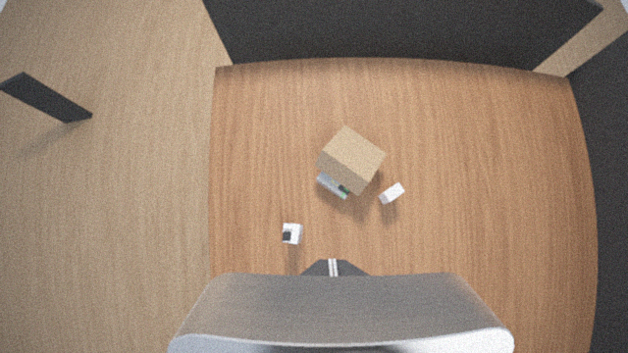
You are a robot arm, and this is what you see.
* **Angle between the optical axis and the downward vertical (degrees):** 10
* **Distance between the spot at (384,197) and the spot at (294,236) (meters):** 0.20
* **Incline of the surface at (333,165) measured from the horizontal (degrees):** 59
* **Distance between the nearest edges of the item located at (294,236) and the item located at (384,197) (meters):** 0.16
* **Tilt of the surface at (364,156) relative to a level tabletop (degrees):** 31
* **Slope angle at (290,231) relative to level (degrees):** 0
